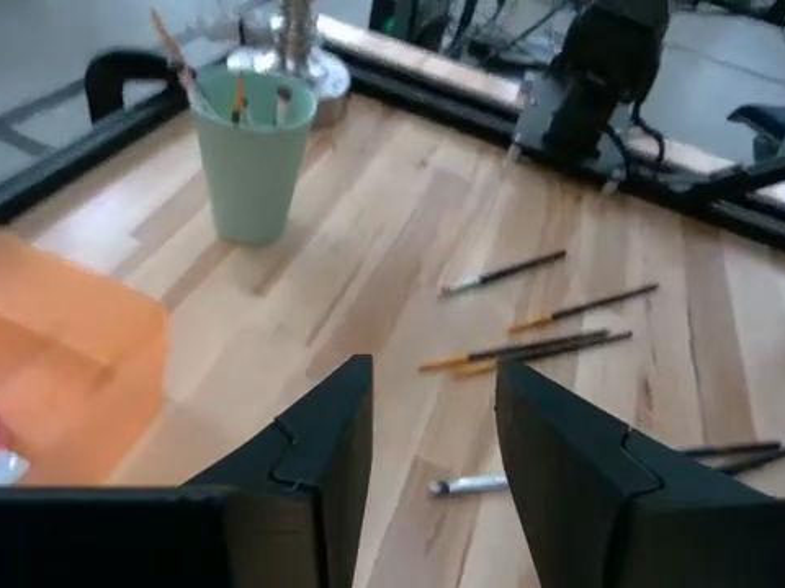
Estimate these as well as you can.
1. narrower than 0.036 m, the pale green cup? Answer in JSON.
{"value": false}
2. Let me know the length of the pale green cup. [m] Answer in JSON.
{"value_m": 0.122}
